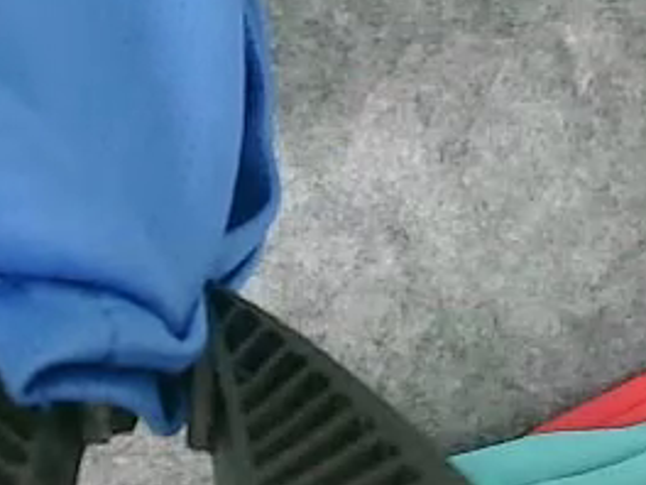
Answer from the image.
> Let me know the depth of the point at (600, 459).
26.1 centimetres
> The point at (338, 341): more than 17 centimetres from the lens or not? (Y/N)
Y
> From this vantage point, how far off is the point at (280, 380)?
11.6 centimetres
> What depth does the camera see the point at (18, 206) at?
11.3 centimetres
